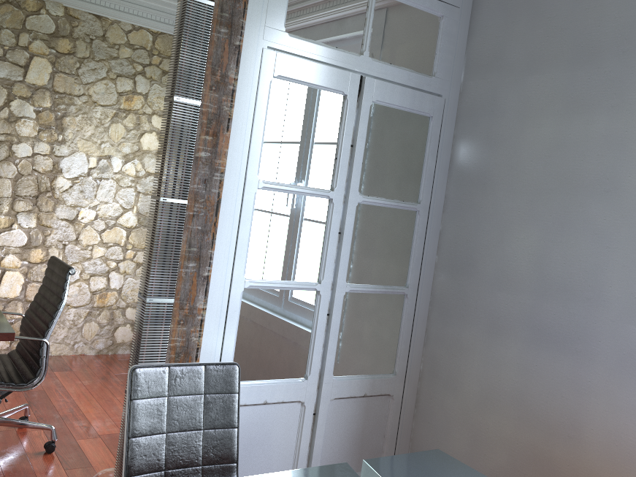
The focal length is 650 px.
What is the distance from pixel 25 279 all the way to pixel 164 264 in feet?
9.99

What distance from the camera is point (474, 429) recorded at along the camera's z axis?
313cm

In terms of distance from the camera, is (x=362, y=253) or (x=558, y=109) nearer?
(x=558, y=109)

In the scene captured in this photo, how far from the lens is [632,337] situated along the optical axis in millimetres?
2537

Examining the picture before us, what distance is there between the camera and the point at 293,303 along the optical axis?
2.96 m

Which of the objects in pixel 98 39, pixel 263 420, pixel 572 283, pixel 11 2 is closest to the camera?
pixel 572 283

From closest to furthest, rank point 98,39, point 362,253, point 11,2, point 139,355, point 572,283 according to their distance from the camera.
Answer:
point 139,355 → point 572,283 → point 362,253 → point 11,2 → point 98,39

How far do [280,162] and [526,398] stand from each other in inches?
59.1

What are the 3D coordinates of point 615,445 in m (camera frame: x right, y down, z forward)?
(1.15, 0.80, 2.57)

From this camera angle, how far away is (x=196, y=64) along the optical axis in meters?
2.51

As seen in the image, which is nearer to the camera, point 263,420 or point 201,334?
point 201,334

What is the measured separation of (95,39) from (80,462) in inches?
129

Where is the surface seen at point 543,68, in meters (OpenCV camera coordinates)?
(1.03, -0.78, 2.95)

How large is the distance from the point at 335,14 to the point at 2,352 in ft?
11.8

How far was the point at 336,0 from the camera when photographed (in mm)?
4224

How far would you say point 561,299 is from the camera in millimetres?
2796

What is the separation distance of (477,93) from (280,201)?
3.95 ft

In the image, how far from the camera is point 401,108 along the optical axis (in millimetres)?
3160

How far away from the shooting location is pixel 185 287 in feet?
8.60

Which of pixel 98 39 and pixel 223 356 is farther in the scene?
pixel 98 39

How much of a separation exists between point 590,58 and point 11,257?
14.0 ft

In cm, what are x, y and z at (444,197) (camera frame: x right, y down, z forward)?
(66, -21, 339)

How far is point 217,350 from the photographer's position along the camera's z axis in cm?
275
